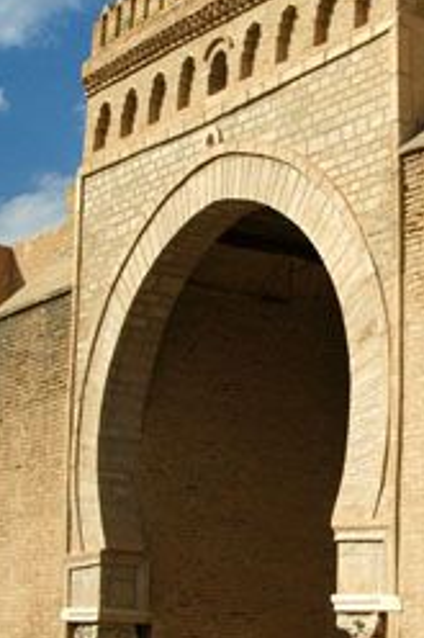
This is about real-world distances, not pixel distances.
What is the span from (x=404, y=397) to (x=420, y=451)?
1.23 ft

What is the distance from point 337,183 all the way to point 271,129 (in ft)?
3.58

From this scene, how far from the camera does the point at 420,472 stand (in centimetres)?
979

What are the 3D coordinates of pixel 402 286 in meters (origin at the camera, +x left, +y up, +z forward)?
(-1.18, 0.20, 10.16)

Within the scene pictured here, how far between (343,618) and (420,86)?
347cm

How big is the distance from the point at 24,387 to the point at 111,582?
254 cm

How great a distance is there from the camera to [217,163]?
12.4 m

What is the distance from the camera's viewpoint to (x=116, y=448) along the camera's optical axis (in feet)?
43.4

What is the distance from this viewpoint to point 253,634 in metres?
13.8

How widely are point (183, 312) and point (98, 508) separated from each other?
1881 mm

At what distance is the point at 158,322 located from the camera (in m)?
13.2

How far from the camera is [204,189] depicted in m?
12.5

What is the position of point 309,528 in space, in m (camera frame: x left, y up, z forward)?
(-0.85, -1.81, 14.26)

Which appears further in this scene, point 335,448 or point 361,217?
point 335,448

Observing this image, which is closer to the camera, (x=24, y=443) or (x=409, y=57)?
(x=409, y=57)

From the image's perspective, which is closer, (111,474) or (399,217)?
(399,217)

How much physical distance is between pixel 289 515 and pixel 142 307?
240 centimetres

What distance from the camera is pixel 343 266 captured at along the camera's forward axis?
1072 cm

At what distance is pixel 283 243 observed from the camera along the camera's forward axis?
1413 cm

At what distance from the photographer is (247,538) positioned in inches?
547

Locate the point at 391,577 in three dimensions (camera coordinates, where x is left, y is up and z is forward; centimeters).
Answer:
(-108, -155, 982)
